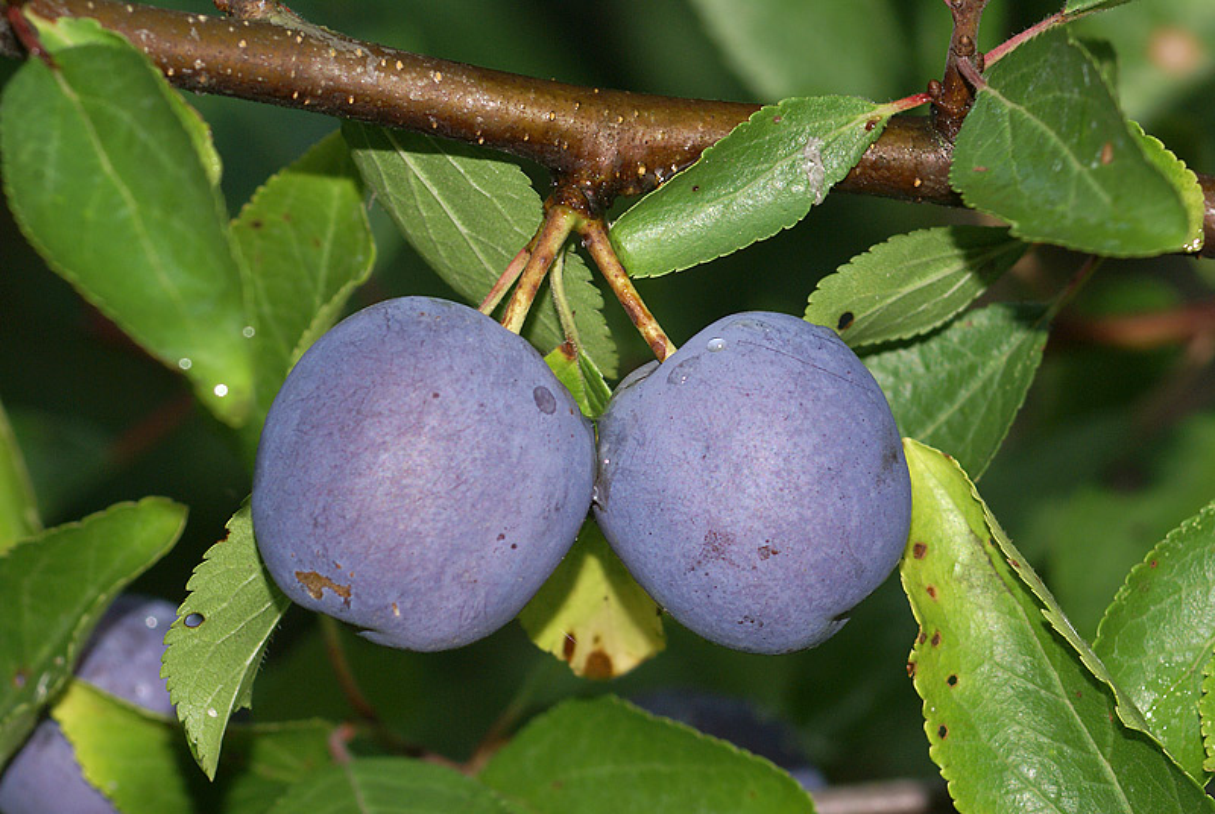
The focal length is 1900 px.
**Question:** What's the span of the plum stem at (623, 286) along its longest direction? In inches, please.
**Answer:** about 0.5 in

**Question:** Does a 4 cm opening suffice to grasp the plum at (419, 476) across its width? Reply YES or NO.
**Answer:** YES

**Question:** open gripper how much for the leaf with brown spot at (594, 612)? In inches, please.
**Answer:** about 0.4 in

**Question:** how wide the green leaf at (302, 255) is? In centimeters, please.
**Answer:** about 1.3 cm

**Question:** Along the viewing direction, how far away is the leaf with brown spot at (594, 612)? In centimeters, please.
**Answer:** about 15.4 cm

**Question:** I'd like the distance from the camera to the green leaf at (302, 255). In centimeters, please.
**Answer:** about 17.1 cm

